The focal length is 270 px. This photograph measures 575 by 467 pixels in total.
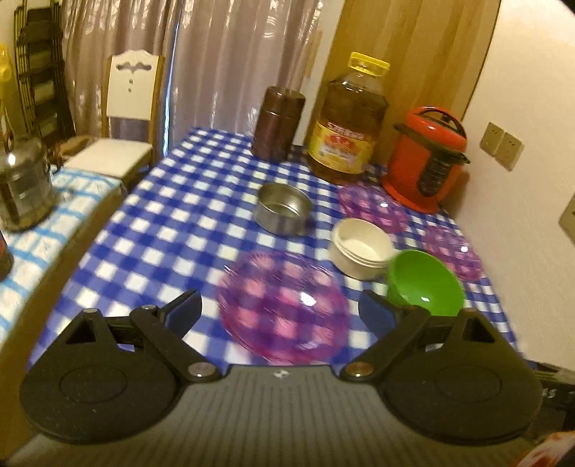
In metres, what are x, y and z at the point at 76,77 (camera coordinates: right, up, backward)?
(-1.590, 1.162, -1.373)

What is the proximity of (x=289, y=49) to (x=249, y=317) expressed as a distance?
152.2 cm

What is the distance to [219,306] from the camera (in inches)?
13.88

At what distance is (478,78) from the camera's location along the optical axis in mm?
615

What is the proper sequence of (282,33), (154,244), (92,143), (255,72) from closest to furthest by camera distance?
1. (154,244)
2. (282,33)
3. (255,72)
4. (92,143)

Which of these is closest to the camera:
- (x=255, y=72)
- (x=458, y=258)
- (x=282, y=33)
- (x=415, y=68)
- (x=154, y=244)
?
(x=154, y=244)

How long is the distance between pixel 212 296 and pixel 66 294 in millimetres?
226

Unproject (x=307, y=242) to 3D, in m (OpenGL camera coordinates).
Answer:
(0.050, -0.030, -0.505)

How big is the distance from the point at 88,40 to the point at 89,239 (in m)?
1.58

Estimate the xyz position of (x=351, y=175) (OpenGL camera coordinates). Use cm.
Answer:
(19.0, 13.7, -69.3)

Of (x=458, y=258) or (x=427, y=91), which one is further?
(x=427, y=91)

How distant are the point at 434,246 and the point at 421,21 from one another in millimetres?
666

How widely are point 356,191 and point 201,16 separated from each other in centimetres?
144.0

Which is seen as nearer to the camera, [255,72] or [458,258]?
[458,258]

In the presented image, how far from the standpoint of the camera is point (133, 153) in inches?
48.90

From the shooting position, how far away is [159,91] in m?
1.25

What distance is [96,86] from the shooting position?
1453 millimetres

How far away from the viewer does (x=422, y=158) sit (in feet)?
2.02

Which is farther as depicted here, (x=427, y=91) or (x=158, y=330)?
(x=427, y=91)

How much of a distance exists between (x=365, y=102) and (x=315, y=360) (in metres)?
0.56

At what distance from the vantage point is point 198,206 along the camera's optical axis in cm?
50.7

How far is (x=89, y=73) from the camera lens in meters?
1.37

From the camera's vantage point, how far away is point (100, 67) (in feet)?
4.44
